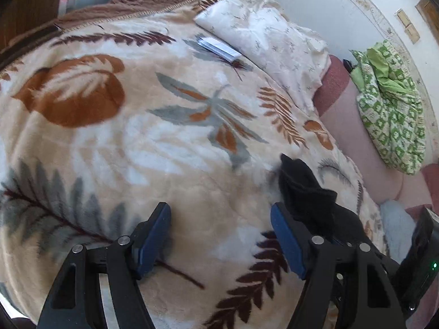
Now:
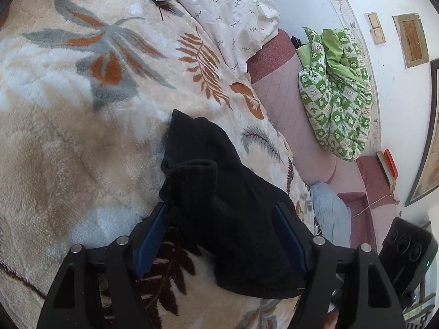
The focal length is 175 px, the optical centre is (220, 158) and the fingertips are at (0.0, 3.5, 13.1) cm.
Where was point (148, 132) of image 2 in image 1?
[261, 179]
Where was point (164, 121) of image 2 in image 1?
[269, 170]
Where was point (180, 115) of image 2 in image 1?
[287, 159]
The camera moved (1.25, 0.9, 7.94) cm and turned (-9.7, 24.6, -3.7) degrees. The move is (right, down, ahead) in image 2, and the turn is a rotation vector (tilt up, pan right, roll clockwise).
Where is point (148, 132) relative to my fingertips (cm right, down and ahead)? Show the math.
In image 1: (261, 179)
Lens distortion: too large to triangulate
Depth ≈ 11.9 cm
Right of the camera ≈ -5.3 cm
Down from the camera ≈ -1.9 cm
Offset = (right, down, depth) − fingertips = (-5.3, -1.9, 11.9) − (0.0, 3.5, 13.1) = (-5.3, -5.4, -1.2) cm
If I closed now, would that point be between the fingertips? no
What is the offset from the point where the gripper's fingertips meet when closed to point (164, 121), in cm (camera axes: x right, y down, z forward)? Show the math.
In image 1: (269, 170)
Lens distortion: too large to triangulate
Depth ≈ 13.7 cm
Right of the camera ≈ -4.6 cm
Down from the camera ≈ -3.1 cm
Offset = (right, down, depth) − fingertips = (-4.6, -3.1, 13.7) − (0.0, 3.5, 13.1) = (-4.6, -6.6, 0.6) cm
If I closed now, would that point be between the fingertips? no
